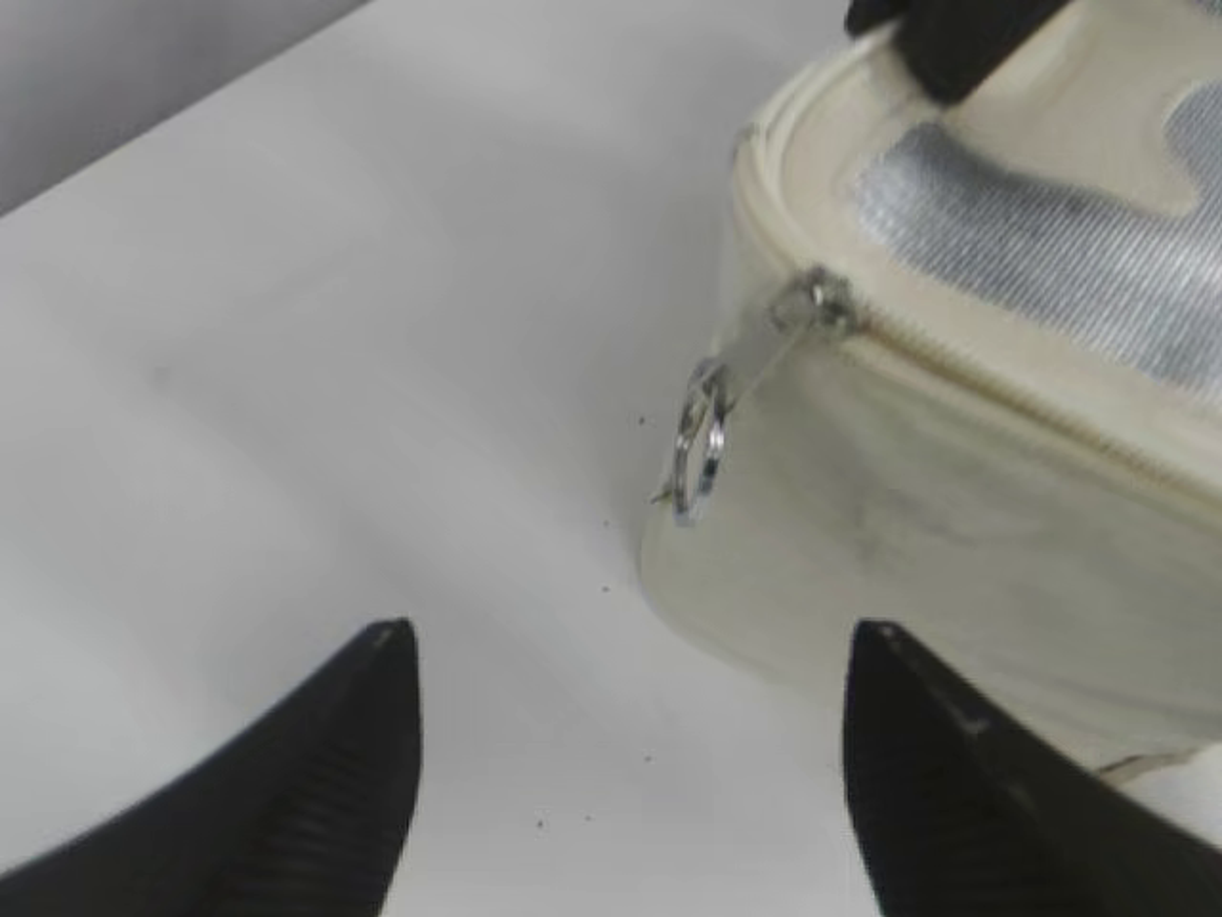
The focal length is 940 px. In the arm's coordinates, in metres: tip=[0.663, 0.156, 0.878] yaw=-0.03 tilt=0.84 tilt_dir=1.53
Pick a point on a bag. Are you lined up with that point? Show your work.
Bag: pixel (951, 425)
Where the gripper would land if it went straight down: (613, 801)
Gap right in the picture ≈ 0.048 m
Gap up in the picture ≈ 0.041 m
Picture right, in the arm's axes = (cos(yaw), sin(yaw)) = (cos(-0.03), sin(-0.03)) = (1.000, -0.030)
Picture up, in the arm's axes = (-sin(yaw), cos(yaw)) = (0.030, 1.000)
Move = gap right × picture right + gap up × picture up = 0.048 × (1.000, -0.030) + 0.041 × (0.030, 1.000) = (0.049, 0.040) m
New position = tip + move = (0.663, 0.156) + (0.049, 0.040) = (0.712, 0.196) m
Length of the move = √(0.049² + 0.040²) = 0.063 m
Lined up (within 0.02 m)? 0.063 ≥ 0.02, so no
